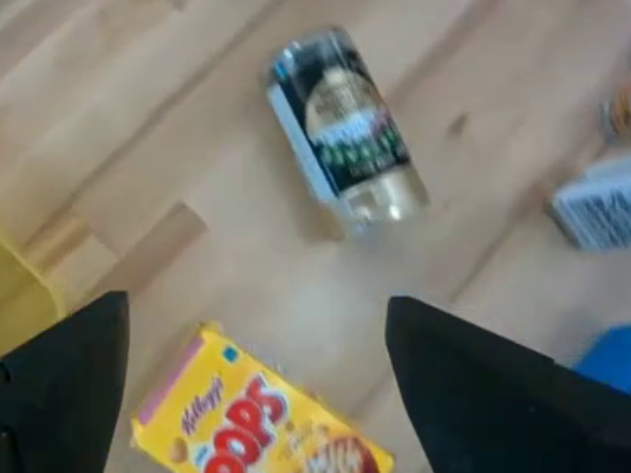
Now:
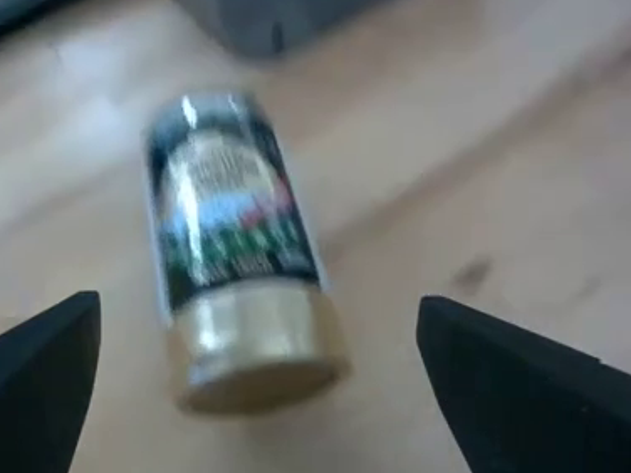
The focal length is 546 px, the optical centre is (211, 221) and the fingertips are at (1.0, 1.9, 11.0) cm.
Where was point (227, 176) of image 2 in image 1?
[355, 100]
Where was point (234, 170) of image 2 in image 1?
[357, 95]
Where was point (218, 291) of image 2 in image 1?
[370, 180]
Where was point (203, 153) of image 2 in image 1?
[336, 85]
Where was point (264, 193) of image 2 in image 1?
[377, 109]
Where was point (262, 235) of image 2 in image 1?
[386, 139]
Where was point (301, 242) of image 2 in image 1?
[399, 136]
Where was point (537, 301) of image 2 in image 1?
[492, 136]
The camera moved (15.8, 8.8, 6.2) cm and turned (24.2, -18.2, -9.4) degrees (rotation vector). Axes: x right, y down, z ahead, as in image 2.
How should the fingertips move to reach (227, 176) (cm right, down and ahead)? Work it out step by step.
In image 1: (355, 100)
Lens distortion: small
Corrected for the turn = (355, 100) rotated by (-24.2, 18.2, 9.4) degrees = (570, 381)
Parallax in x = 570 − 227 = 343 px
Pixels from centre = 570 − 211 = 359 px
Depth = (focal length × move right − pixels from centre × move ahead) / parallax = (546 × 15.8 − 359 × 6.2) / 343 = (8626.8 − 2225.8) / 343 = 6401 / 343 = 18.7 cm
Right of the camera = (x − centre x) × depth / focal length = (227 − 211) × 18.7 / 546 = 0.5 cm
Down from the camera = (y − centre y) × depth / focal length = (176 − 221) × 18.7 / 546 = -1.5 cm
From the fingertips = (right, down, depth) − fingertips = (0.5, -1.5, 18.7) − (1.0, 1.9, 11.0) = (-0.5, -3.4, 7.7) cm
Would the fingertips close on that exact spot? no
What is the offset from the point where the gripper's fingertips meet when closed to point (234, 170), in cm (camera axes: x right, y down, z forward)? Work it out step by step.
In image 1: (357, 95)
Lens distortion: small
Corrected for the turn = (357, 95) rotated by (-24.2, 18.2, 9.4) degrees = (572, 375)
Parallax in x = 572 − 234 = 338 px
Pixels from centre = 572 − 211 = 361 px
Depth = (focal length × move right − pixels from centre × move ahead) / parallax = (546 × 15.8 − 361 × 6.2) / 338 = (8626.8 − 2238.2) / 338 = 6388.6 / 338 = 18.9 cm
Right of the camera = (x − centre x) × depth / focal length = (234 − 211) × 18.9 / 546 = 0.8 cm
Down from the camera = (y − centre y) × depth / focal length = (170 − 221) × 18.9 / 546 = -1.8 cm
From the fingertips = (right, down, depth) − fingertips = (0.8, -1.8, 18.9) − (1.0, 1.9, 11.0) = (-0.2, -3.7, 7.9) cm
Would the fingertips close on that exact spot? no
